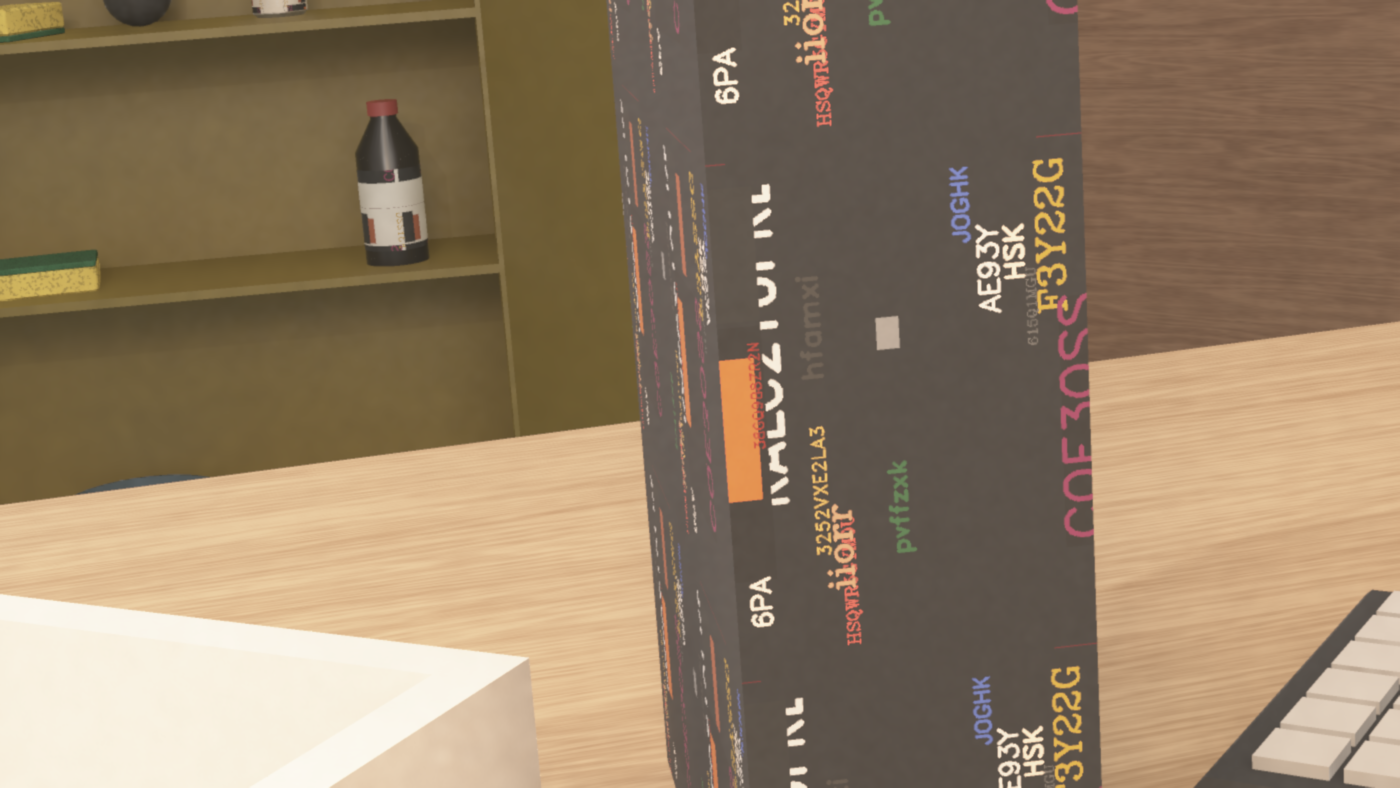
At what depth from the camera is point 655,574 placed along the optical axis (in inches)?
19.86

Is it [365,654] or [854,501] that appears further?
[365,654]

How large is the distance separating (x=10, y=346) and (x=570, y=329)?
643 mm

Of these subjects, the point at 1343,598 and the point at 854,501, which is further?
the point at 1343,598

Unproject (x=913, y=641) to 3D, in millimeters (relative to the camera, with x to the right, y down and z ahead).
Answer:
(34, 39, 355)

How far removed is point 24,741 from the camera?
0.429 metres

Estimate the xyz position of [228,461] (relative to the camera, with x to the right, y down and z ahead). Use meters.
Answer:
(-0.496, 0.071, 2.347)

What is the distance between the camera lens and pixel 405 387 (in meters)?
2.350

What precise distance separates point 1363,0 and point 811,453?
246.2 centimetres

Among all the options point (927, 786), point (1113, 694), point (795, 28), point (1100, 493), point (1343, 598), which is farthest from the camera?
point (1100, 493)

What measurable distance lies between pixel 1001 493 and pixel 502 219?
5.905ft

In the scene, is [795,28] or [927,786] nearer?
[795,28]

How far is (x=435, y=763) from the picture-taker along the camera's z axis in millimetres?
358

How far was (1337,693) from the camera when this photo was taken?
49.2cm

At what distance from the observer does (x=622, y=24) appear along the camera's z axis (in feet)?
1.475

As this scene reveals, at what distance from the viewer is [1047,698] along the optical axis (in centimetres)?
36.0

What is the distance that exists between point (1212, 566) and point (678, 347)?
0.928 feet

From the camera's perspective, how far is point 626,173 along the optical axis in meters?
0.475

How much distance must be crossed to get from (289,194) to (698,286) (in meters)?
1.987

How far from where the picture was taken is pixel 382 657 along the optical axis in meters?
0.388

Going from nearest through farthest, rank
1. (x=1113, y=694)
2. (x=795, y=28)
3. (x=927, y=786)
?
1. (x=795, y=28)
2. (x=927, y=786)
3. (x=1113, y=694)

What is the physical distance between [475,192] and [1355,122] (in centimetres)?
108.9

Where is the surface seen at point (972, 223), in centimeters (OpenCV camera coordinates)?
(4.2, -2.6, 34.1)
